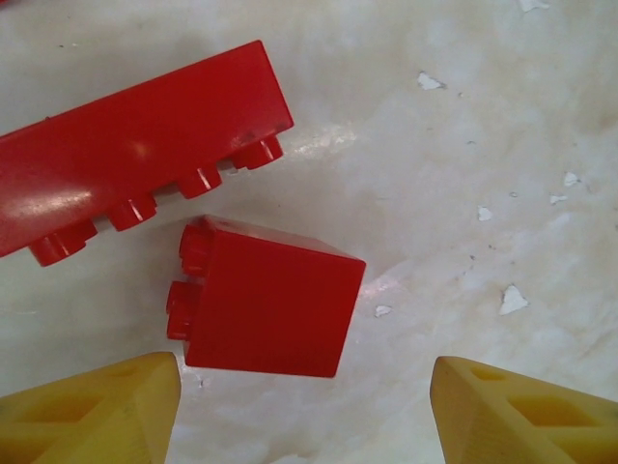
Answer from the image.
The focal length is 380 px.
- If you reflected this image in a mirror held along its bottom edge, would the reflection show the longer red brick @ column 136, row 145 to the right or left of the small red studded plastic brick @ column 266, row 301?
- left
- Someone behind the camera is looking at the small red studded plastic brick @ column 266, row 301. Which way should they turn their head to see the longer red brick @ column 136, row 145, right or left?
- left
